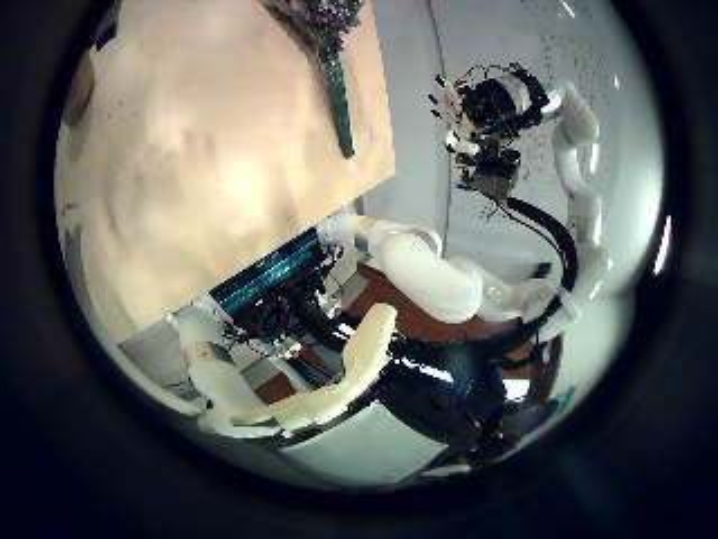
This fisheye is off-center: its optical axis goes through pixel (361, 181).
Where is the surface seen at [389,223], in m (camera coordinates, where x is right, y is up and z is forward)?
(0.064, -0.096, 0.382)

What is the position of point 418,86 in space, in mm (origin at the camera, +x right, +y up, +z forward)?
(385, 647, 1024)

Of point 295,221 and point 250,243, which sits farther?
point 295,221

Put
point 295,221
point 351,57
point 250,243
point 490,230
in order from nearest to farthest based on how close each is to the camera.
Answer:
point 250,243 < point 295,221 < point 351,57 < point 490,230

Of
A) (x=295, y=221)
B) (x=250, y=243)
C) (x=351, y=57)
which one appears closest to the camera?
(x=250, y=243)

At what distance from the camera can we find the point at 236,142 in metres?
0.26

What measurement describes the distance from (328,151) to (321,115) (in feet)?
0.30

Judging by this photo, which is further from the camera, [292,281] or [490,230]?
[490,230]

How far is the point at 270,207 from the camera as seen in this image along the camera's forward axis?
1.045 ft

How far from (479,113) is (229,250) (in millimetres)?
505

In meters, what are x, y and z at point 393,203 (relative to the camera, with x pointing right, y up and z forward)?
(0.285, -0.189, 1.485)

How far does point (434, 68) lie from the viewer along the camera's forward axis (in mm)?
915

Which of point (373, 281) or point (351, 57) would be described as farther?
point (373, 281)

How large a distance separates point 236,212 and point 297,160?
0.543ft

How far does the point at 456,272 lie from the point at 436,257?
49 millimetres

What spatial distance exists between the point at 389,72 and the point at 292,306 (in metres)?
1.42

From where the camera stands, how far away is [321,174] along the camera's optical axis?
1.372 ft

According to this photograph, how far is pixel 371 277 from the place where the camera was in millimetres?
1739

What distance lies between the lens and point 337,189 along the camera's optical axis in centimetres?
46.6

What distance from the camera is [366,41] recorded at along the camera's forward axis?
505 millimetres

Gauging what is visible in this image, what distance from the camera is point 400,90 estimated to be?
3.656ft

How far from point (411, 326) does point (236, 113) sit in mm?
1804

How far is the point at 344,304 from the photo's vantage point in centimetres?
148.9
